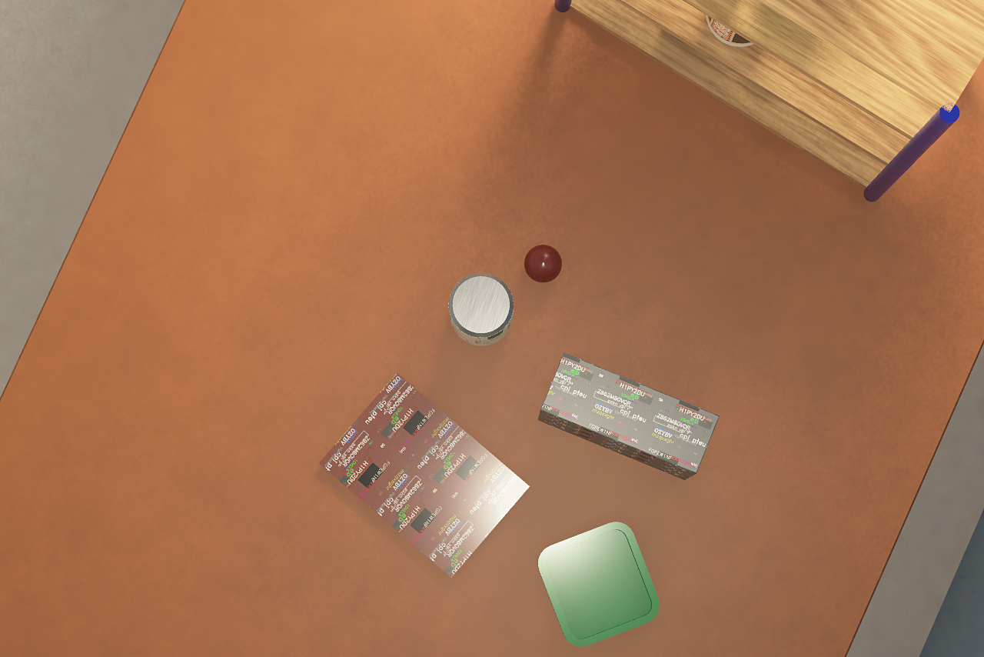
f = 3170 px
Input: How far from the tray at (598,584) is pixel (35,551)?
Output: 0.6 m.
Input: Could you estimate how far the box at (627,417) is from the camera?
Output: 3.1 m.
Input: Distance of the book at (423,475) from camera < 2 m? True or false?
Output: False.
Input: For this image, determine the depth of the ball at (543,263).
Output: 3.3 m.
